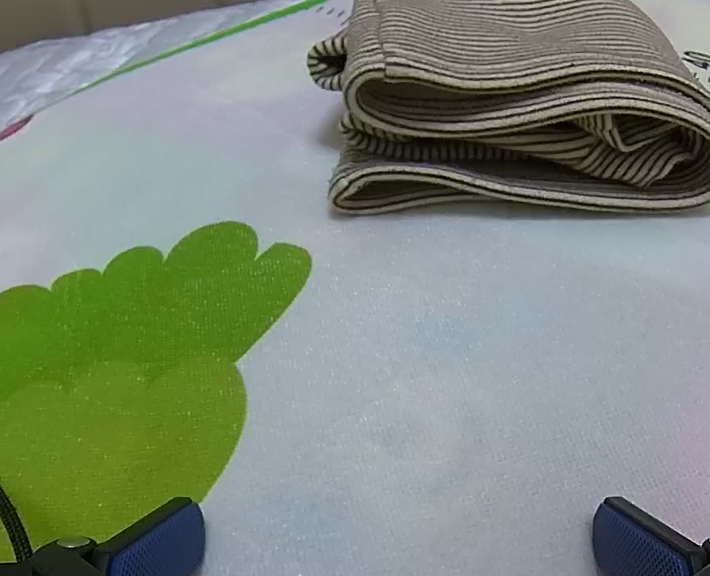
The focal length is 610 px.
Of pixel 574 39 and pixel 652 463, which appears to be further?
pixel 574 39

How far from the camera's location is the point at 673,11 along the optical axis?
395 mm

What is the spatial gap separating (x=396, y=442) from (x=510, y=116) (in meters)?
0.13

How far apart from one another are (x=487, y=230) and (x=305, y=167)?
0.09 meters

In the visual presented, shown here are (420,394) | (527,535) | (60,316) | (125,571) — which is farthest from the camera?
(60,316)

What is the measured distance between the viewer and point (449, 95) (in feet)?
0.73

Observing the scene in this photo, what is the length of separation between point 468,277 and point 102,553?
0.509ft

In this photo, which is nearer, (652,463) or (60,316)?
(652,463)

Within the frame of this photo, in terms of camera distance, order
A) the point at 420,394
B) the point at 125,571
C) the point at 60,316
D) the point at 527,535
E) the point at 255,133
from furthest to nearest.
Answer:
the point at 255,133 > the point at 60,316 > the point at 420,394 > the point at 527,535 > the point at 125,571

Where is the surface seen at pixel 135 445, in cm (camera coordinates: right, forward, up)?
(-6.8, 17.5, -4.7)

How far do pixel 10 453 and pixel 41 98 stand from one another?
14.29 inches

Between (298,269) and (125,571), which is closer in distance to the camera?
(125,571)

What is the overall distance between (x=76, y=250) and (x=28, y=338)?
0.163 feet

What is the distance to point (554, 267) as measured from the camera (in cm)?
21.4

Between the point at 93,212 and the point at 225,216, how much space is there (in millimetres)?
70

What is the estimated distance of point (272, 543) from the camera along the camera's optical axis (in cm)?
15.0

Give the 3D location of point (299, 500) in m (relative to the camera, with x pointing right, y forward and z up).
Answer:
(-0.016, 0.159, -0.058)

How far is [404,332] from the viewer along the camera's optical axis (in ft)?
0.66

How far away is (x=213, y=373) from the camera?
0.639 feet

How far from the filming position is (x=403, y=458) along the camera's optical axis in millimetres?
166

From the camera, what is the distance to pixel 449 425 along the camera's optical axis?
0.566 ft

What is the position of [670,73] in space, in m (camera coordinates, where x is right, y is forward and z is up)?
(0.122, 0.207, 0.089)

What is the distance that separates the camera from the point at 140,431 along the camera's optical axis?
179 mm
